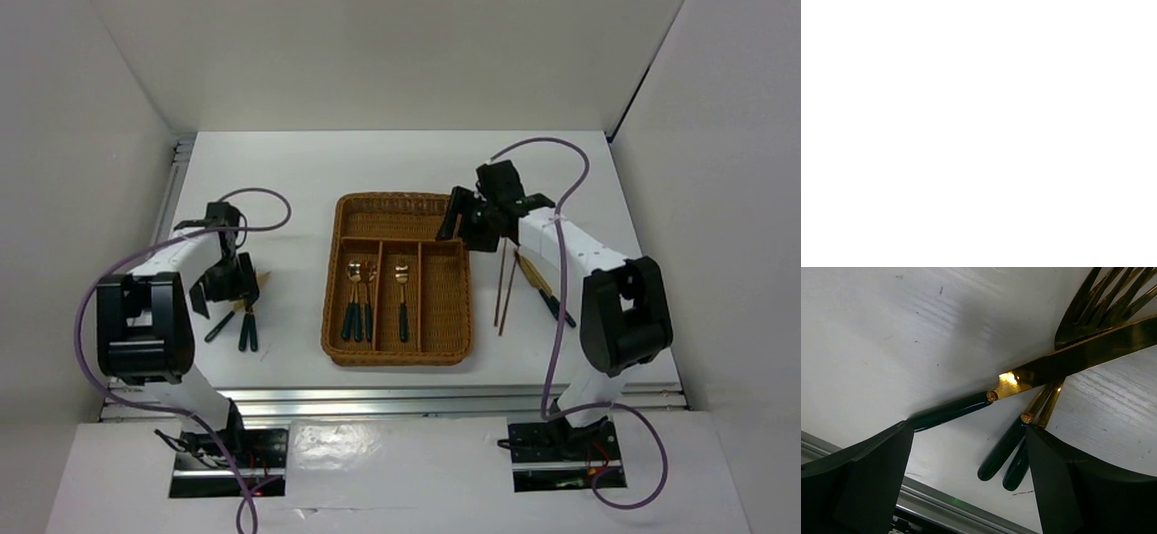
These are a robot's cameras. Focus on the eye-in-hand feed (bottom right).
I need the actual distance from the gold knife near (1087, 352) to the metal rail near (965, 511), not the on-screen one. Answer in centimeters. 26.2
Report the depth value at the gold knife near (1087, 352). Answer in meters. 0.124
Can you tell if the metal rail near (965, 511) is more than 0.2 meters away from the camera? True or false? true
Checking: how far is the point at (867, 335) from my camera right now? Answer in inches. 6.2
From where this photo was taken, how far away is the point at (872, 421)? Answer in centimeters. 21.3
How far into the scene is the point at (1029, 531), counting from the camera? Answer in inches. 11.1
